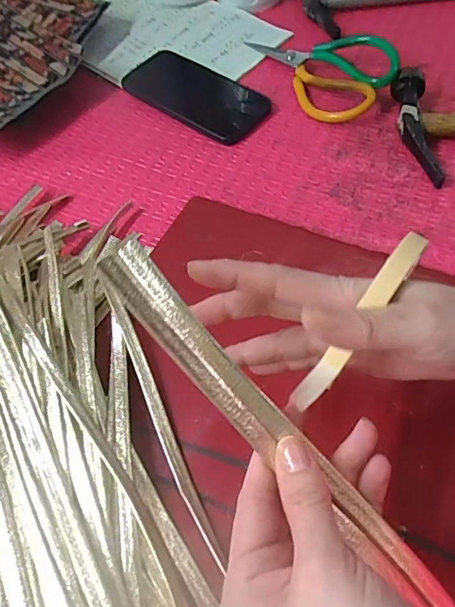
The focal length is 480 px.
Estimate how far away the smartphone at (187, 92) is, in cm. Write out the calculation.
Edge pixels: (137, 66), (258, 127)
Physical span across the line of sight ≈ 14.5 cm
Apparent span = √((258 − 137)² + (127 − 66)²) = 136 px
Depth = focal length × physical span ÷ apparent span = 480 × 14.5 ÷ 136 = 51.2 cm
